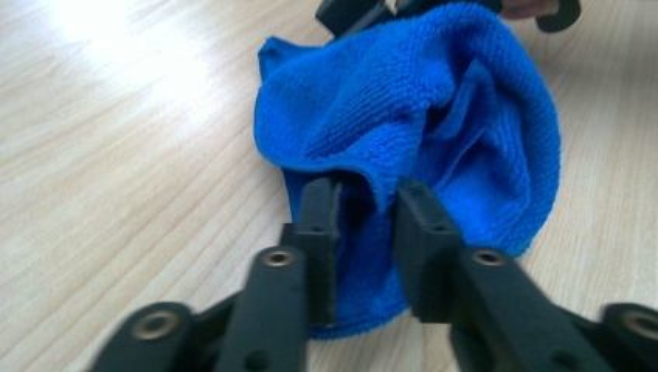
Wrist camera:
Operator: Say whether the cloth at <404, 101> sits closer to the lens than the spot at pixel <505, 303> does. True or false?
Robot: False.
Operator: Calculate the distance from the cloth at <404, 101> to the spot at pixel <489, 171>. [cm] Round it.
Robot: 4 cm.
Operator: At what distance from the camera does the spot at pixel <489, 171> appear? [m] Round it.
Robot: 0.12 m.
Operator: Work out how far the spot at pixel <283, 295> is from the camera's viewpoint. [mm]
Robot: 60 mm.
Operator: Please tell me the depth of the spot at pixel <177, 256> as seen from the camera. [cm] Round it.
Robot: 14 cm.
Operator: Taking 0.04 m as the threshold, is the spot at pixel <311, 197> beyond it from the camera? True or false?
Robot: True.
